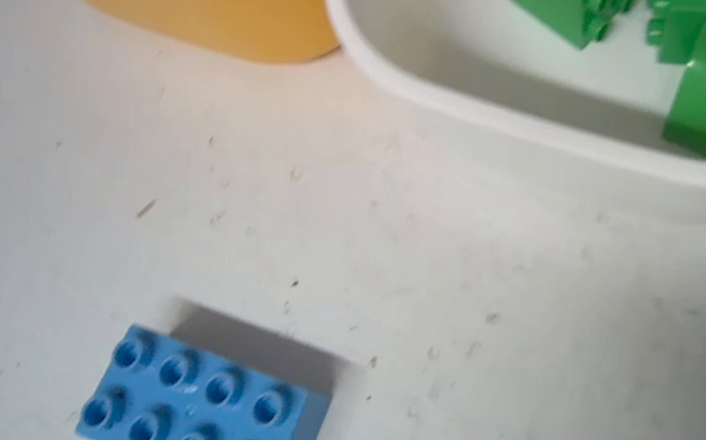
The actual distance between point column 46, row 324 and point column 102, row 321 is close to 2.0cm.
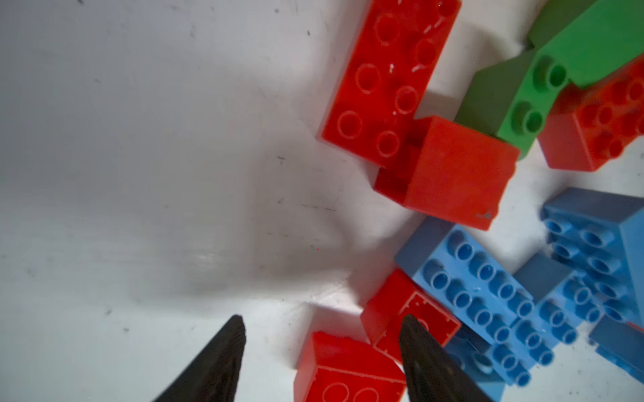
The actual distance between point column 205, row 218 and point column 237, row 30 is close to 7.6cm.
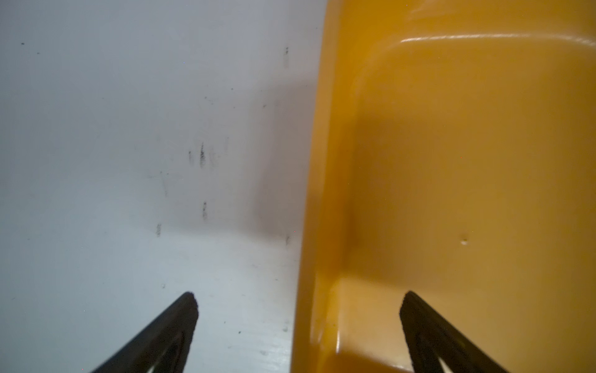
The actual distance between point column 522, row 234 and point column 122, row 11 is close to 31.2cm.
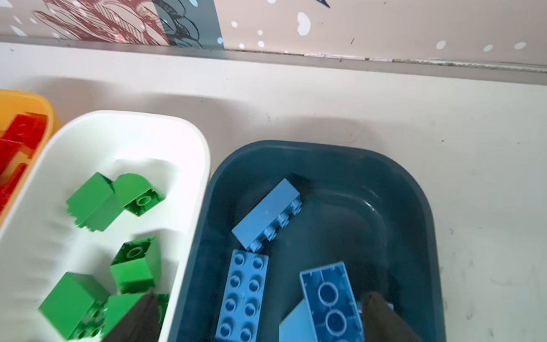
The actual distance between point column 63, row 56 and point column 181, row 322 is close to 40.2cm.
